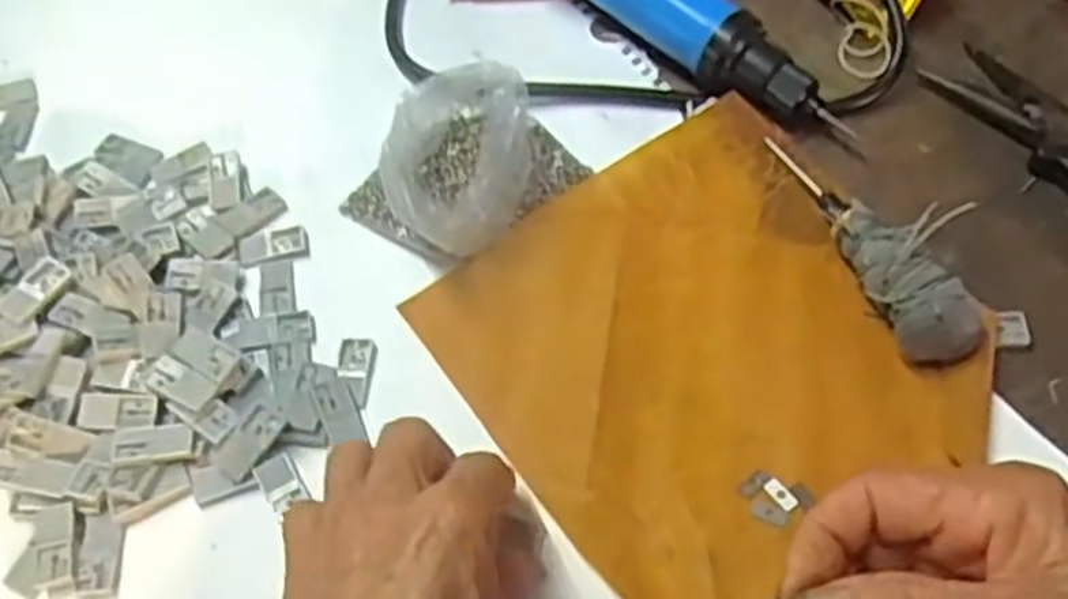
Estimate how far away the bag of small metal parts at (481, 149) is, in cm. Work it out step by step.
Edges: (339, 211), (524, 84)
True span across the line of sight: about 9.2 cm
Apparent span = sqrt((524 - 339)^2 + (211 - 84)^2) = 224 px
Focal length: about 950 px
Depth = focal length * true span / apparent span = 950 * 9.2 / 224 = 39.0 cm
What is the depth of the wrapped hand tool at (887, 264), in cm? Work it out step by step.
Edges: (767, 138), (913, 364)
True span across the line of sight: about 10.3 cm
Apparent span = sqrt((913 - 767)^2 + (364 - 138)^2) = 269 px
Depth = focal length * true span / apparent span = 950 * 10.3 / 269 = 36.4 cm
